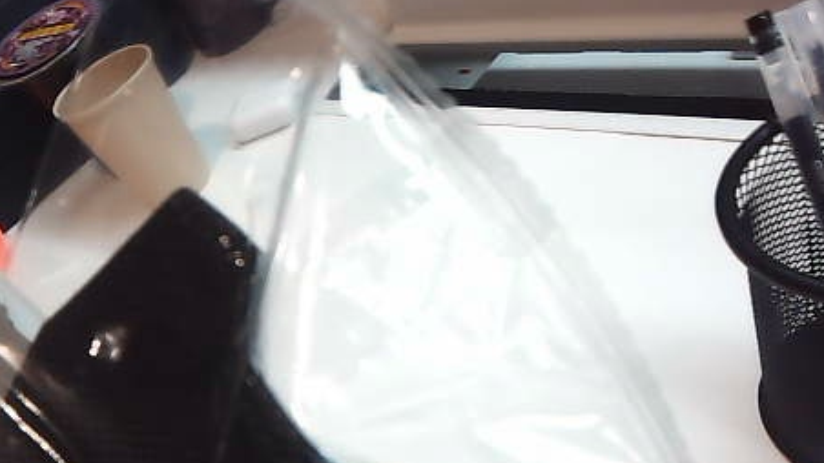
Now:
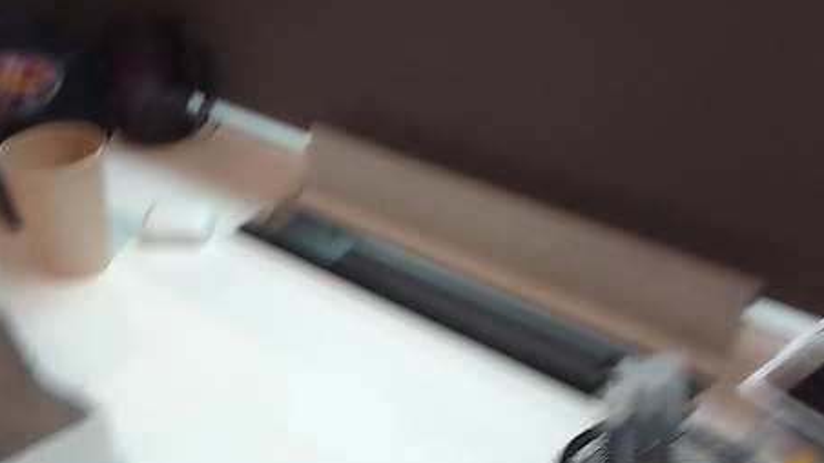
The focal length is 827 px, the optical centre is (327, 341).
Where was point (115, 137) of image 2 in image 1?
[196, 54]
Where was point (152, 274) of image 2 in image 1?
[251, 174]
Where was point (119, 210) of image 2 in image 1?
[209, 121]
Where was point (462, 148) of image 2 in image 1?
out of view
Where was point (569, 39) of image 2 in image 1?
out of view
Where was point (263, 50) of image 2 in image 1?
out of view
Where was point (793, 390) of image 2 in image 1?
out of view
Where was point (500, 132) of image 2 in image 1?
out of view
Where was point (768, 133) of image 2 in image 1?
out of view
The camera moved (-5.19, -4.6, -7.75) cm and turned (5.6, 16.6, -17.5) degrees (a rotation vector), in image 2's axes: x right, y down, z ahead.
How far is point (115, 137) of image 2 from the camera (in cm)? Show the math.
Match in image 1: (196, 54)
Lens distortion: small
Corrected for the turn = (196, 54) rotated by (-5.6, -16.6, 17.5) degrees = (32, 59)
Shift in x = 32 - 115 = -83 px
Pixels from centre = 32 - 327 = -295 px
Depth = (focal length × move right - pixels from centre × move ahead) / shift = (827 × (-5.19) - (-295) × (-7.75)) / (-83) = (-4292.13 - 2286.25) / (-83) = -6578.38 / (-83) = 79.3 cm
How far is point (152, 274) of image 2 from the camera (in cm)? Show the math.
Match in image 1: (251, 174)
Lens distortion: small
Corrected for the turn = (251, 174) rotated by (-5.6, -16.6, 17.5) degrees = (49, 195)
Shift in x = 49 - 152 = -103 px
Pixels from centre = 49 - 327 = -278 px
Depth = (focal length × move right - pixels from centre × move ahead) / shift = (827 × (-5.19) - (-278) × (-7.75)) / (-103) = (-4292.13 - 2154.5) / (-103) = -6446.63 / (-103) = 62.6 cm
